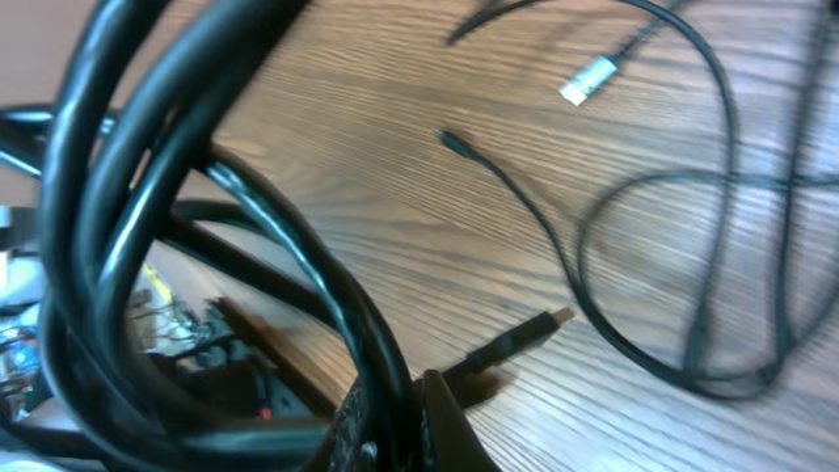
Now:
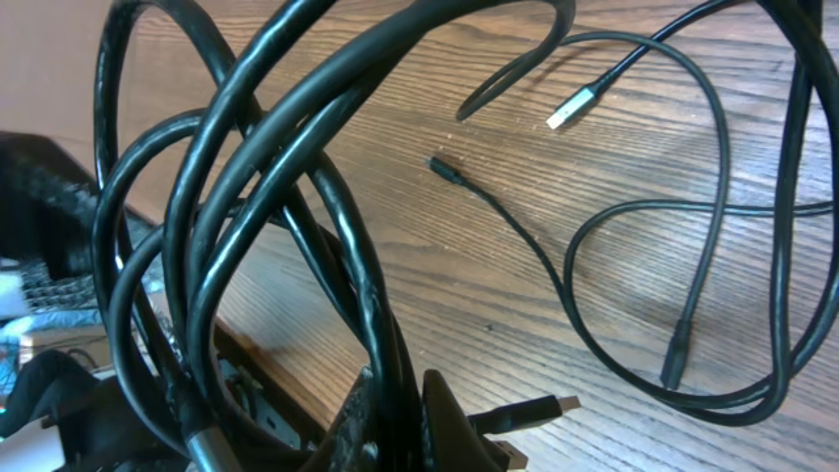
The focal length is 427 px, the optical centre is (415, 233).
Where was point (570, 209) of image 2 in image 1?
[587, 183]
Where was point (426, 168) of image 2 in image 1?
[439, 145]
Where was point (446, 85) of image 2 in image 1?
[459, 59]
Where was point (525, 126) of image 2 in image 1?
[542, 99]
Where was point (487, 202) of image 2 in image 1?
[500, 178]
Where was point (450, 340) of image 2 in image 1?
[463, 318]
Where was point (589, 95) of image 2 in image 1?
[608, 65]
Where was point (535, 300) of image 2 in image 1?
[551, 278]
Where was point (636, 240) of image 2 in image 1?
[654, 214]
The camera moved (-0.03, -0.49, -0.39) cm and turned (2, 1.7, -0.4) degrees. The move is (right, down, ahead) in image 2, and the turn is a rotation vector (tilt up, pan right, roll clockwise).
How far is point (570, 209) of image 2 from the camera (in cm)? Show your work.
Match in image 1: (587, 183)
Lens distortion: small
Without the rotation = (587, 183) rotated by (-2, -1.7, 0.4) degrees = (572, 200)
Disparity in y = 200 − 209 = -9 px, too small to triangulate
Depth by eye ≈ 25.3 cm
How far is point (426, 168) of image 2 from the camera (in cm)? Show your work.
Match in image 1: (439, 145)
Lens distortion: small
Without the rotation = (439, 145) rotated by (-2, -1.7, 0.4) degrees = (427, 161)
Disparity in y = 161 − 168 = -7 px, too small to triangulate
Depth by eye ≈ 32.2 cm
